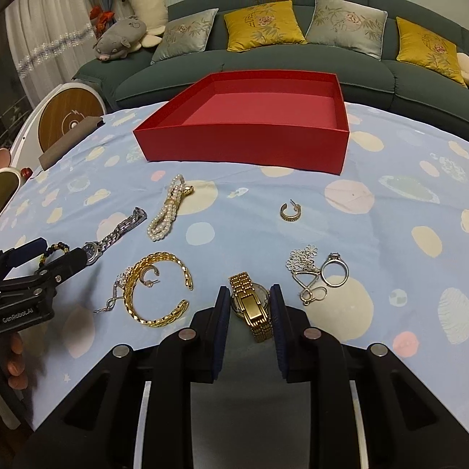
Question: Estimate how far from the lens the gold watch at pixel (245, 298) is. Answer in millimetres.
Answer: 129 mm

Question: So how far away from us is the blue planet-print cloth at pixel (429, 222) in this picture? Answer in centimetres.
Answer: 15.6 cm

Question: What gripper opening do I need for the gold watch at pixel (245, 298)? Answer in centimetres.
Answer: 1.3 cm

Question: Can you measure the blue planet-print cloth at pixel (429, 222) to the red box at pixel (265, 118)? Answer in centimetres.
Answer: 25.2 cm

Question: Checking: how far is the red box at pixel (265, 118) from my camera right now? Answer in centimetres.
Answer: 29.1 cm

